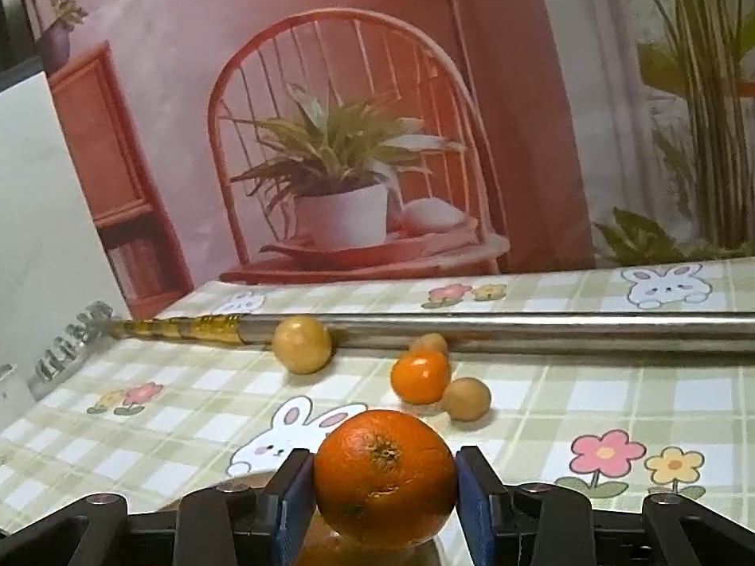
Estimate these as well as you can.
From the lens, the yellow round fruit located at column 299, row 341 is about forty-seven centimetres away.
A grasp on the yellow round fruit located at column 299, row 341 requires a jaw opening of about five centimetres.
